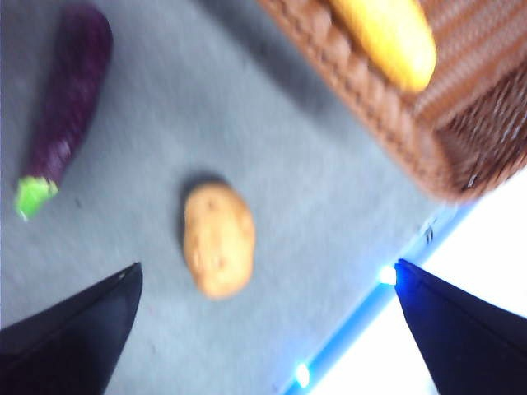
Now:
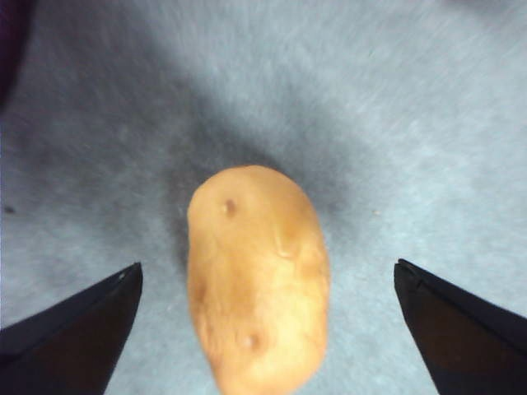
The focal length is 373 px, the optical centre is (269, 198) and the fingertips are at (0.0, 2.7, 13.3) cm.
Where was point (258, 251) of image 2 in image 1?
[223, 223]
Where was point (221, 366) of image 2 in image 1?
[203, 275]
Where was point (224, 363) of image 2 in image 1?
[205, 273]
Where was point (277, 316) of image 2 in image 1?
[231, 252]
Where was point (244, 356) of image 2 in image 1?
[215, 269]
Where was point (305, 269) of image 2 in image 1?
[244, 232]
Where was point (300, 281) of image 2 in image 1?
[242, 237]
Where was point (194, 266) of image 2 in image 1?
[191, 232]
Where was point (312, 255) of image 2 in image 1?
[247, 227]
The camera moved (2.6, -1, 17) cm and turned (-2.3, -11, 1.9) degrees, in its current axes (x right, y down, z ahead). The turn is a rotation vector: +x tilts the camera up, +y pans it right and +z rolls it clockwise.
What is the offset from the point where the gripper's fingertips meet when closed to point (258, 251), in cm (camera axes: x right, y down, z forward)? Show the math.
Match in image 1: (223, 223)
Lens distortion: small
Without the rotation = (223, 223) rotated by (2.3, 11, -1.9) degrees = (295, 208)
Disparity in y = 208 − 251 = -43 px
Pixels from centre = 208 − 198 = 10 px
Depth = (focal length × move down − pixels from centre × move ahead) ÷ disparity = (373 × (-1) − 10 × 17) ÷ (-43) = (-373 − 170) ÷ (-43) = -543 ÷ (-43) = 12.6 cm
Right of the camera = (x − centre x) × depth ÷ focal length = (258 − 269) × 12.6 ÷ 373 = -0.4 cm
Down from the camera = (y − centre y) × depth ÷ focal length = (251 − 198) × 12.6 ÷ 373 = 1.8 cm
Offset = (right, down, depth) − fingertips = (-0.4, 1.8, 12.6) − (0.0, 2.7, 13.3) = (-0.4, -0.9, -0.7) cm
If I closed now, would that point be between the fingertips? maybe
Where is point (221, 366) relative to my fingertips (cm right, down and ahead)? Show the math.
Match in image 1: (203, 275)
Lens distortion: small
Without the rotation = (203, 275) rotated by (2.3, 11, -1.9) degrees = (278, 259)
Disparity in y = 259 − 366 = -107 px
Pixels from centre = 259 − 198 = 61 px
Depth = (focal length × move down − pixels from centre × move ahead) ÷ disparity = (373 × (-1) − 61 × 17) ÷ (-107) = (-373 − 1037) ÷ (-107) = -1410 ÷ (-107) = 13.2 cm
Right of the camera = (x − centre x) × depth ÷ focal length = (221 − 269) × 13.2 ÷ 373 = -1.7 cm
Down from the camera = (y − centre y) × depth ÷ focal length = (366 − 198) × 13.2 ÷ 373 = 5.9 cm
Offset = (right, down, depth) − fingertips = (-1.7, 5.9, 13.2) − (0.0, 2.7, 13.3) = (-1.7, 3.2, -0.1) cm
If I closed now, would that point be between the fingertips? no
